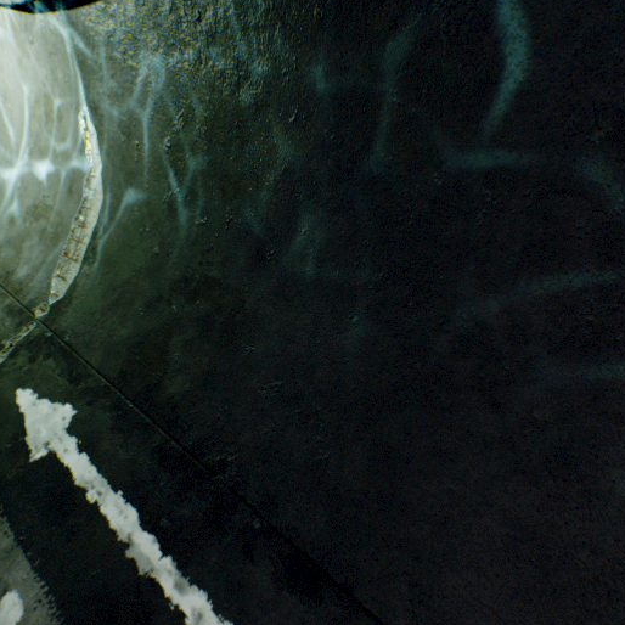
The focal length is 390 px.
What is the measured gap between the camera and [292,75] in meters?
1.85

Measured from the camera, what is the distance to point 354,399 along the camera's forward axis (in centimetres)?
173

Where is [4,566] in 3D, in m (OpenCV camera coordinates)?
(-1.64, 1.35, 1.97)

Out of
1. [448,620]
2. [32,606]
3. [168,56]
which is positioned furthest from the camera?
[168,56]

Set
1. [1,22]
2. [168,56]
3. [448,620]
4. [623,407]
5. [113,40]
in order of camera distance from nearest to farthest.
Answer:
[623,407]
[448,620]
[168,56]
[113,40]
[1,22]

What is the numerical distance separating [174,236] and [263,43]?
1276mm

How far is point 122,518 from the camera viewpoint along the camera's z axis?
6.44 ft

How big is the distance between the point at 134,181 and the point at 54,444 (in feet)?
6.29

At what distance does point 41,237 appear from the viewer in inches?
150

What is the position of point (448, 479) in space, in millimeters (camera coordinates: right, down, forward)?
(516, 640, 1449)

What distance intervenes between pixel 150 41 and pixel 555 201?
95.9 inches

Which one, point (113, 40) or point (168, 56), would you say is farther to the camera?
point (113, 40)

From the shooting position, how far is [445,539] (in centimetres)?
139

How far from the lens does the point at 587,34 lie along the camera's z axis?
116cm

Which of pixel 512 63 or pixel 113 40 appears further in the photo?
pixel 113 40

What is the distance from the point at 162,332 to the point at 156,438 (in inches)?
27.4

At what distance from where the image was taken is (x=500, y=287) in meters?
1.43

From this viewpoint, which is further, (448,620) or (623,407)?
(448,620)

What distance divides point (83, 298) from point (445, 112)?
2.97 meters

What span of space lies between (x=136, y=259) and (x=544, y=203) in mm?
2602

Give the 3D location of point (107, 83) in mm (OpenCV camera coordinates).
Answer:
(-1481, -1644, 2906)

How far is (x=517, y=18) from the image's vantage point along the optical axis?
1.25 metres

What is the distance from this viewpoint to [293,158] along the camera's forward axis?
6.47 feet
